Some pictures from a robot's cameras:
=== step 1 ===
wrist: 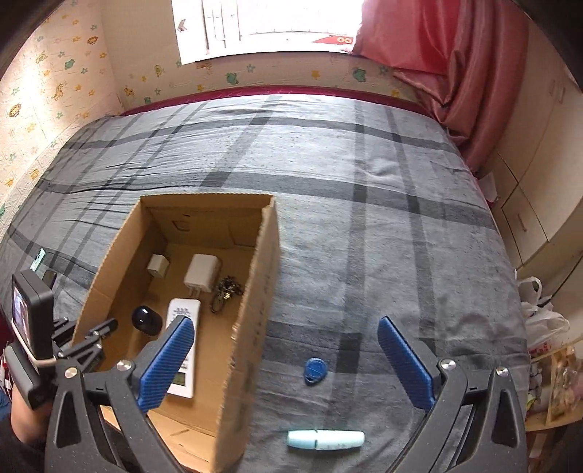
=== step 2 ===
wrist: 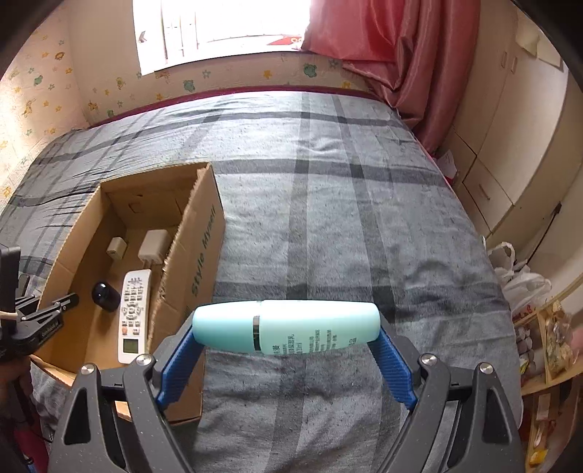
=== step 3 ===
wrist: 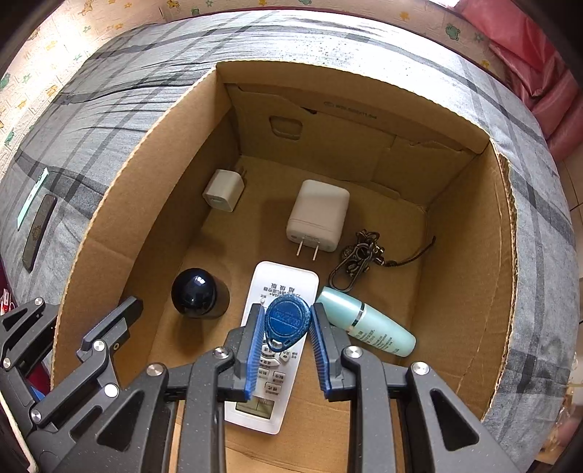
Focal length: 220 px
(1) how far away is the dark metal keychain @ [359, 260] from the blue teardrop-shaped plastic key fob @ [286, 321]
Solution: 86 millimeters
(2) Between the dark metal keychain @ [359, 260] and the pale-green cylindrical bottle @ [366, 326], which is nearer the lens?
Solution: the pale-green cylindrical bottle
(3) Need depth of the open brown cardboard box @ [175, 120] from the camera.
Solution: 115 millimeters
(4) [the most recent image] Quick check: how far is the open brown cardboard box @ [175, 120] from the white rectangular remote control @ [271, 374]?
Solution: 187 millimeters
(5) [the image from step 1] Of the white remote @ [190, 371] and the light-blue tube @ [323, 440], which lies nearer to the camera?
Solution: the light-blue tube
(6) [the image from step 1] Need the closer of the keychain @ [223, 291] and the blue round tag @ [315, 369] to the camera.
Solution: the blue round tag
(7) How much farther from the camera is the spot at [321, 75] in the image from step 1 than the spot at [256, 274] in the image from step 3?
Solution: 738 millimeters
